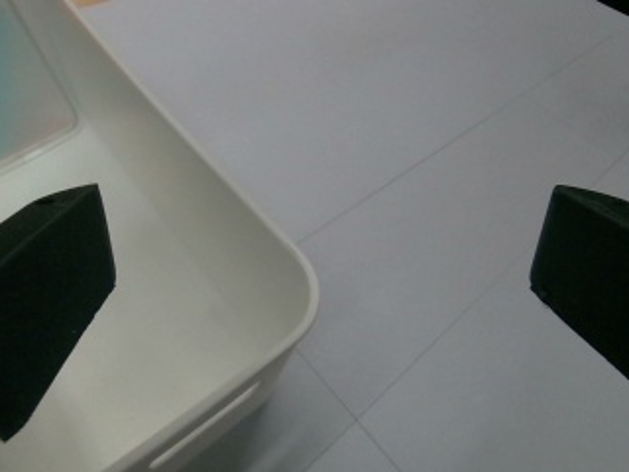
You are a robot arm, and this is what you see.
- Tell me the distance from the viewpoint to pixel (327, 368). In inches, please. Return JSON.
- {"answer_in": 8.5}
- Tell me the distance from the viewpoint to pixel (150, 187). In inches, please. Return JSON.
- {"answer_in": 9.2}
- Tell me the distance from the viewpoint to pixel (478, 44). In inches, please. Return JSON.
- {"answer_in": 16.5}
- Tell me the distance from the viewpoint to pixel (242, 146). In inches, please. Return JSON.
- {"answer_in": 11.6}
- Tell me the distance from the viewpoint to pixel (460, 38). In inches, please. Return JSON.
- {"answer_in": 16.5}
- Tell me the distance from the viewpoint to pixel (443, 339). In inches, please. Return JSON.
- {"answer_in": 9.3}
